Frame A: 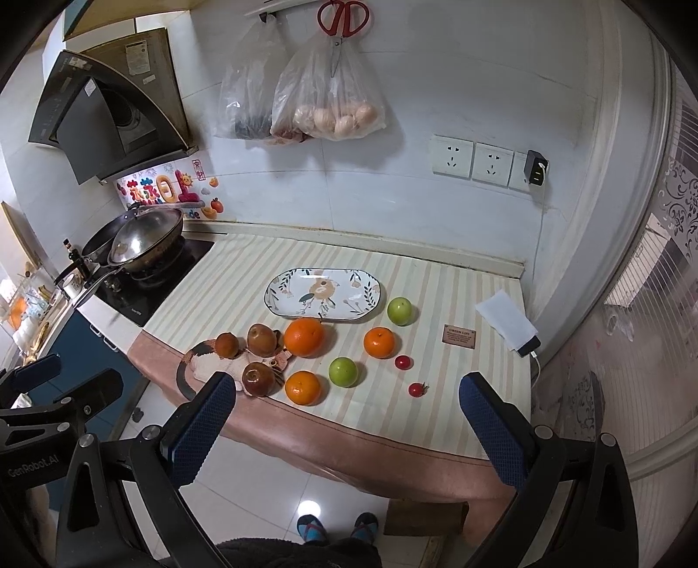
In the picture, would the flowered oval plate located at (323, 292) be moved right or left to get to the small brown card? Right
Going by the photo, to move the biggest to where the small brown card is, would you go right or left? Right
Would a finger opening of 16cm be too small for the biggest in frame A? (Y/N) N
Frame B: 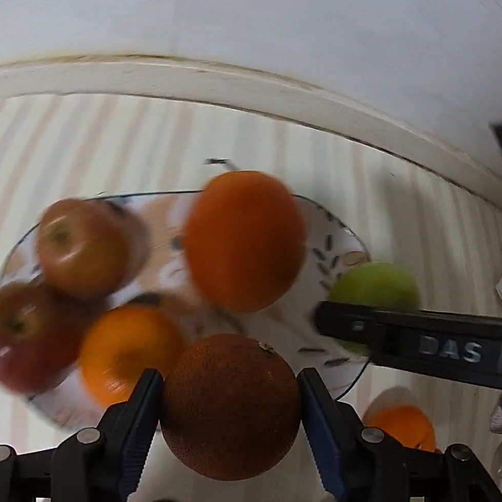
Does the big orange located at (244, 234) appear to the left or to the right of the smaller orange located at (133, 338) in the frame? Right
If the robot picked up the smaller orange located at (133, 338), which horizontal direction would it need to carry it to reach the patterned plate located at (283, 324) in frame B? Right
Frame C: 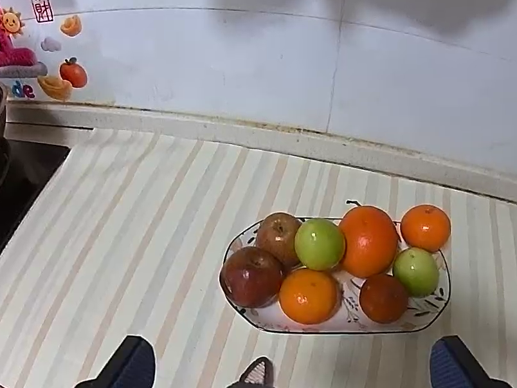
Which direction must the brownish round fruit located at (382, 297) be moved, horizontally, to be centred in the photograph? Left
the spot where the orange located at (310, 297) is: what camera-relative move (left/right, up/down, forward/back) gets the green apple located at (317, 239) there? 0.7cm left, 6.2cm down, 0.6cm forward
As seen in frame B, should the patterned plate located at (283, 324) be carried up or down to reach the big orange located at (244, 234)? Up
